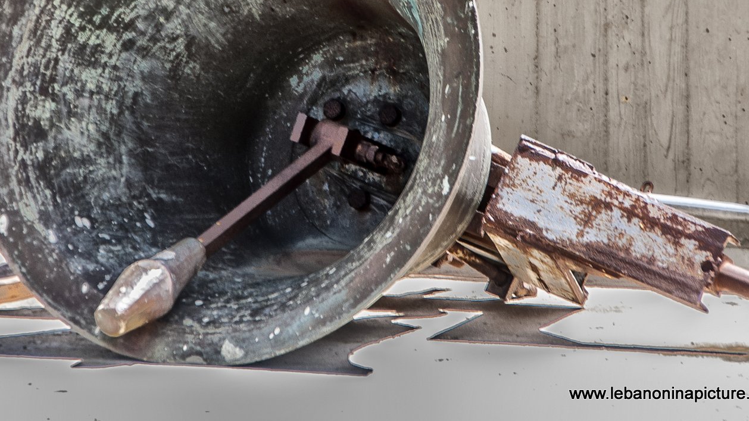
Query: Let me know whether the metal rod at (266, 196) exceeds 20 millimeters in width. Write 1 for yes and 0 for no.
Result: 1
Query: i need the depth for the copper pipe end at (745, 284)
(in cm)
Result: It's 146.4 centimeters away.
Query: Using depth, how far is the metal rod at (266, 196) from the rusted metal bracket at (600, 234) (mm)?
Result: They're about 517 millimeters apart.
